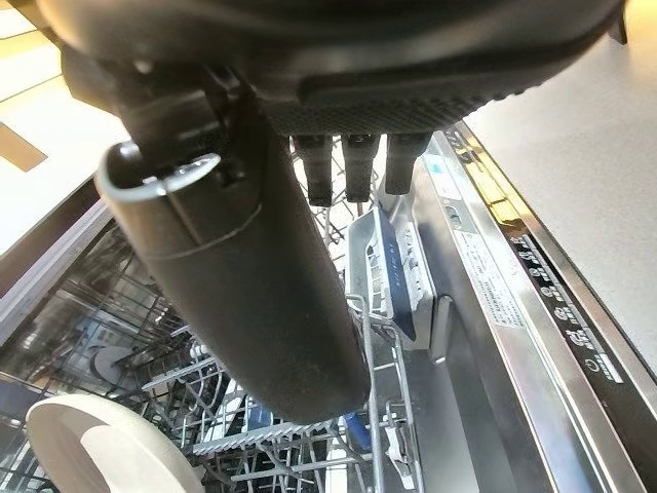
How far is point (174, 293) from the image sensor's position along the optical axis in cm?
6.1

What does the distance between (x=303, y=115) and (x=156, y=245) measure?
3.7 cm

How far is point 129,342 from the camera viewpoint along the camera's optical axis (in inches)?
18.56

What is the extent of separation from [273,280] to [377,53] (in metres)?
0.042

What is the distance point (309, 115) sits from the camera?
0.205 feet

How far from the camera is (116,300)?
0.463m

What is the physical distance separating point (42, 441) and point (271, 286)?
0.355 m

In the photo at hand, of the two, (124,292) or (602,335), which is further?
(124,292)

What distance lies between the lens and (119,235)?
0.482 metres

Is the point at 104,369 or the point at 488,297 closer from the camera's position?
the point at 488,297

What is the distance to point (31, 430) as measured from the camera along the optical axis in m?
0.262

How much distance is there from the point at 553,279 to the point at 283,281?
0.701ft

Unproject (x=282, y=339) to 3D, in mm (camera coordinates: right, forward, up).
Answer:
(-10, 70, -19)

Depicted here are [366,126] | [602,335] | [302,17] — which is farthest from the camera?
[602,335]

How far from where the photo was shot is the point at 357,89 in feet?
0.171

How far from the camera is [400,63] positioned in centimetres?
4.7

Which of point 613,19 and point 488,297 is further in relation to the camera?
point 488,297

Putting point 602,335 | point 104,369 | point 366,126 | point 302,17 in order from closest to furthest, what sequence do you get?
1. point 302,17
2. point 366,126
3. point 602,335
4. point 104,369

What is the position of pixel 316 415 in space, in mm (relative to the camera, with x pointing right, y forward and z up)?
(-3, 91, -47)

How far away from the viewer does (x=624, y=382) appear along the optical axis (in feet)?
0.524

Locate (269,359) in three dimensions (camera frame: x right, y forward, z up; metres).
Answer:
(-0.014, 0.072, -0.024)

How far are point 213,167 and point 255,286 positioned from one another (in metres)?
0.023
